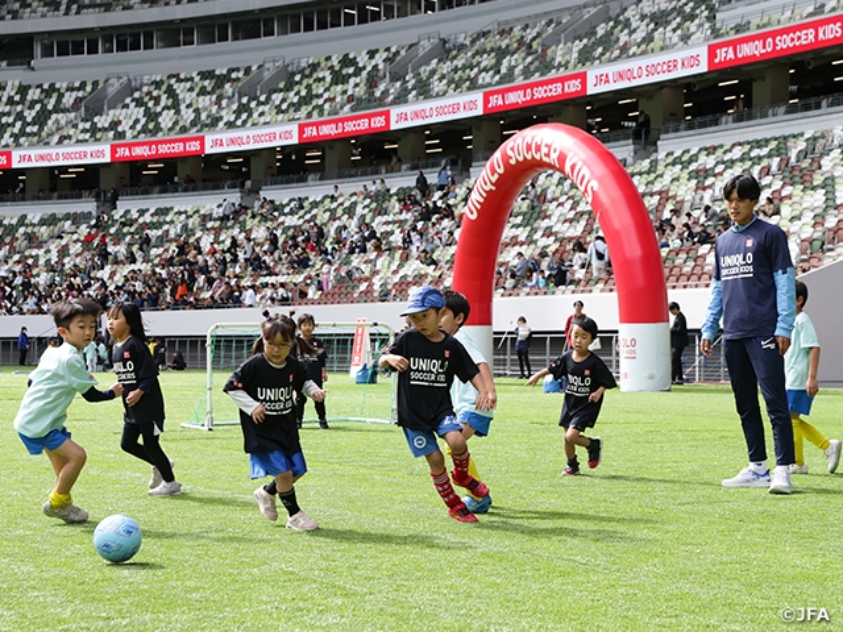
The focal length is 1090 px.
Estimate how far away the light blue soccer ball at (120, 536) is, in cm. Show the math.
Edges: (92, 538), (142, 538)
Physical size ≈ 24.4 cm
Size in the image = 142 - 92 = 50 px
Depth = focal length · physical size / size in the image = 1090 · 24.4 / 50 = 531.9 cm
